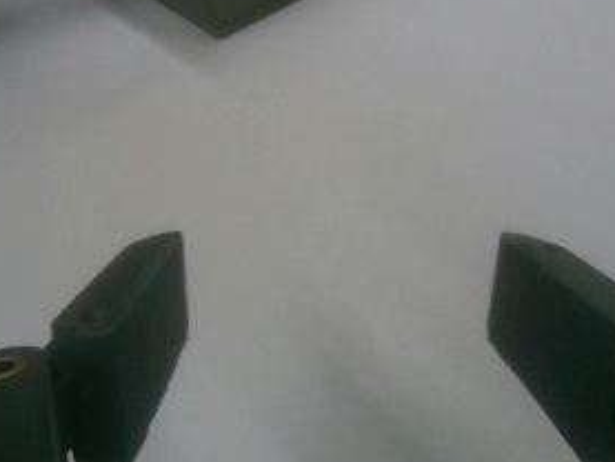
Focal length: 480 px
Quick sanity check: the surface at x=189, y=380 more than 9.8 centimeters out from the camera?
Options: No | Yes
Yes
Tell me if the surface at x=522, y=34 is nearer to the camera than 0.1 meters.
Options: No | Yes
No
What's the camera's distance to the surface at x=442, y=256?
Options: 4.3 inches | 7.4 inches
7.4 inches
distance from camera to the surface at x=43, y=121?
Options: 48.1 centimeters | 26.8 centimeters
26.8 centimeters
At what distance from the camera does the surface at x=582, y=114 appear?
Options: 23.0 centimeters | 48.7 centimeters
23.0 centimeters
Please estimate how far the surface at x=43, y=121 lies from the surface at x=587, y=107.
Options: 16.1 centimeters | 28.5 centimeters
28.5 centimeters
